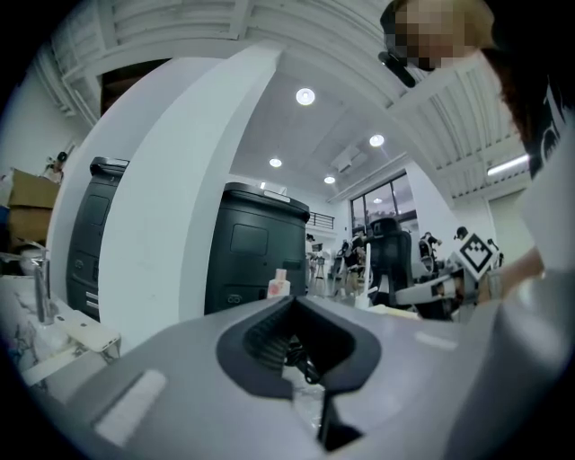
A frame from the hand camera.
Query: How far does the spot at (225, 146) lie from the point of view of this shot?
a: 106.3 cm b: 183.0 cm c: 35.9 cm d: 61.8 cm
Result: c
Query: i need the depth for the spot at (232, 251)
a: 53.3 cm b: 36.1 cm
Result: a
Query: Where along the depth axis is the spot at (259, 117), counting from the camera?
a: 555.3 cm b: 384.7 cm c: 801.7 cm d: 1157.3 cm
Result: b
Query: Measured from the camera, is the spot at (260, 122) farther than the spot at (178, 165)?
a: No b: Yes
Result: b
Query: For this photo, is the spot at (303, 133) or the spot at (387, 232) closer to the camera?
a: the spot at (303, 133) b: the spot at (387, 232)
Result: b
